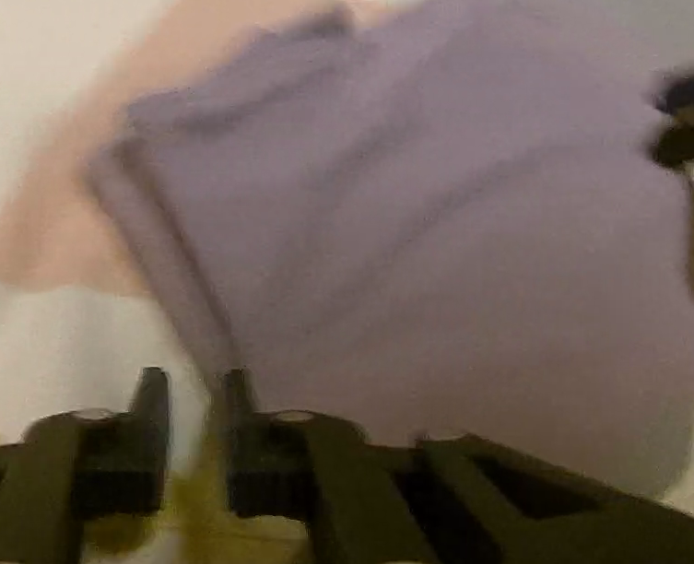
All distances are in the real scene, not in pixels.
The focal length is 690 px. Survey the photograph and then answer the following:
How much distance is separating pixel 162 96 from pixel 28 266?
0.204 feet

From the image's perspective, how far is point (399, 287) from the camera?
18.8cm

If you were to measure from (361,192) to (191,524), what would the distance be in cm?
9.9

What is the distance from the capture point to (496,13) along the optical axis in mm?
235

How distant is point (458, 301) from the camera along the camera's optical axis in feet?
0.636

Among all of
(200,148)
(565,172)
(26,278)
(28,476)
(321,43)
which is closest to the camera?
(28,476)

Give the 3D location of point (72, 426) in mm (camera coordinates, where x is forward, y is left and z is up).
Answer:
(98, 41, -23)

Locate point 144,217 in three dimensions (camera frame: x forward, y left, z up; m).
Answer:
(0.170, 0.052, 0.016)

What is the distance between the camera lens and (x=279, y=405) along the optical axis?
0.166 metres

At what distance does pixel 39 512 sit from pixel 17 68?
15.3cm

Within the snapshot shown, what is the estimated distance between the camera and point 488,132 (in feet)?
0.710

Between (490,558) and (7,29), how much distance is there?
0.642ft

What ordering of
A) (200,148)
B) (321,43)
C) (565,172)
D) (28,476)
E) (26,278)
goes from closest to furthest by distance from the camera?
(28,476) → (26,278) → (200,148) → (321,43) → (565,172)

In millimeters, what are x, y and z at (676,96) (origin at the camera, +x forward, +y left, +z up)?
(264, -146, 74)

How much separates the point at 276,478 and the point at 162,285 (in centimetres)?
7.9

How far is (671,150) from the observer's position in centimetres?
25.3

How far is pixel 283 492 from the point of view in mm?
102

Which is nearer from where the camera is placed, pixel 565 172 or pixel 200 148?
pixel 200 148

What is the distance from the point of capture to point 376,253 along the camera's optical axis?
0.188m

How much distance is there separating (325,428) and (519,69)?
0.172 metres

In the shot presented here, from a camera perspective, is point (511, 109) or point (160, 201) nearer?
point (160, 201)

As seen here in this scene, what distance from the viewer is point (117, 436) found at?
4.11 inches

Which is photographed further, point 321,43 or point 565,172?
point 565,172
